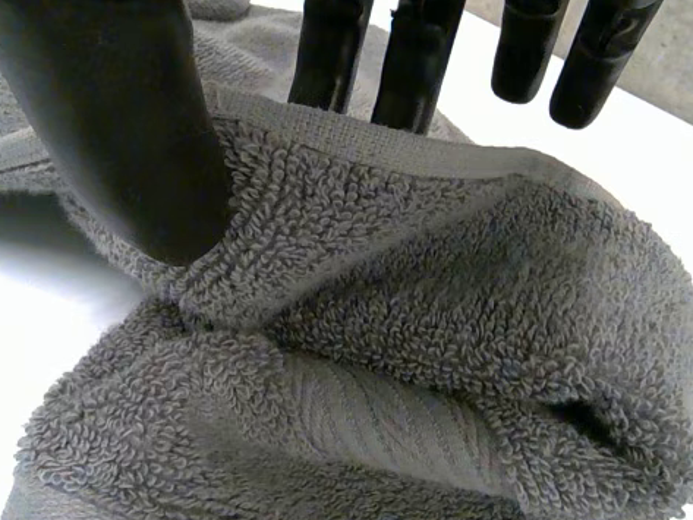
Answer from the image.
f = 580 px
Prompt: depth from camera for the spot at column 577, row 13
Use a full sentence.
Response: The photo places the spot at column 577, row 13 at a depth of 24.6 inches.

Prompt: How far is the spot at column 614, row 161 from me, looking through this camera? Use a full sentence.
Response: The estimated depth of the spot at column 614, row 161 from the camera is 17.6 inches.

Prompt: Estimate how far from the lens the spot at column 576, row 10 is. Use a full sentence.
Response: The spot at column 576, row 10 appears at a camera distance of 24.6 inches.

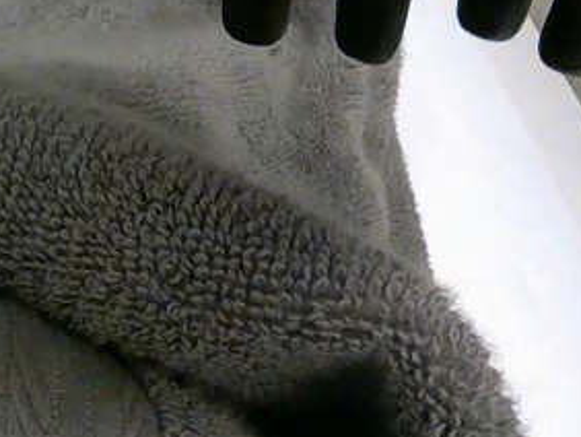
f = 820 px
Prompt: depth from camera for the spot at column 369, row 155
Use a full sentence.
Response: The photo places the spot at column 369, row 155 at a depth of 10.7 inches.

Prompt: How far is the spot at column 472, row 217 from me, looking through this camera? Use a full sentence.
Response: The estimated depth of the spot at column 472, row 217 from the camera is 16.0 inches.

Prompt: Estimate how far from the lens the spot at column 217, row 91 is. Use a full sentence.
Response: The spot at column 217, row 91 appears at a camera distance of 9.6 inches.

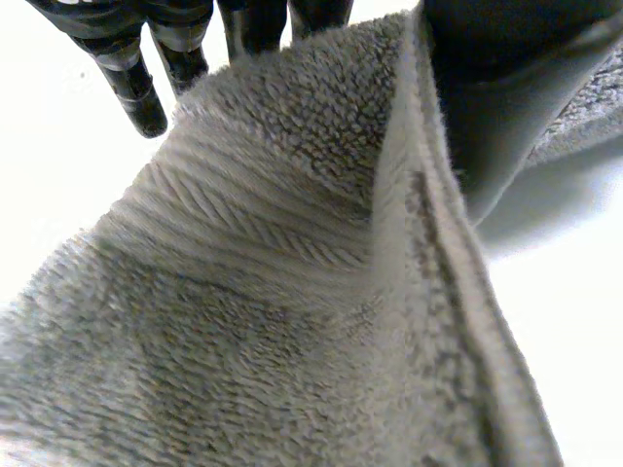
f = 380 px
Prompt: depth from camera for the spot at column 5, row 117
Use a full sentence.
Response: The photo places the spot at column 5, row 117 at a depth of 21.3 inches.

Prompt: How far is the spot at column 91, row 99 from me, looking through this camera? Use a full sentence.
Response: The estimated depth of the spot at column 91, row 99 from the camera is 22.6 inches.

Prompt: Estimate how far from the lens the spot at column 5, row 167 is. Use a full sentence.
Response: The spot at column 5, row 167 appears at a camera distance of 22.3 inches.

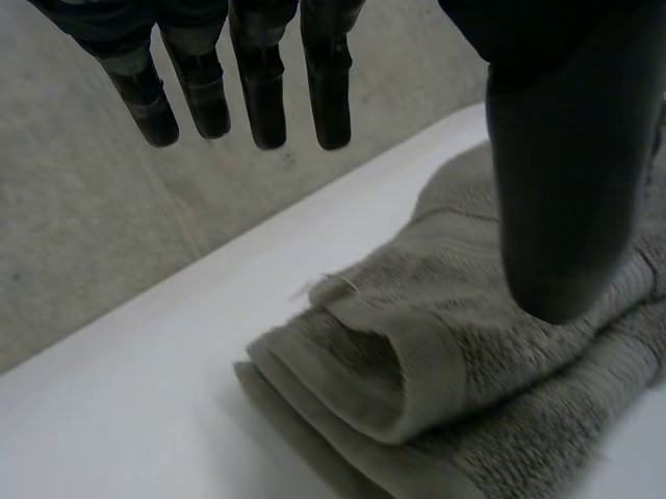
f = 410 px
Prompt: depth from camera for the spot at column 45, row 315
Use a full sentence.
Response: The photo places the spot at column 45, row 315 at a depth of 21.1 inches.

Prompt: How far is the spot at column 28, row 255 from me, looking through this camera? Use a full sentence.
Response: The estimated depth of the spot at column 28, row 255 from the camera is 20.5 inches.

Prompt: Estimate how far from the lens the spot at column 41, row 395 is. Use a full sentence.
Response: The spot at column 41, row 395 appears at a camera distance of 15.4 inches.

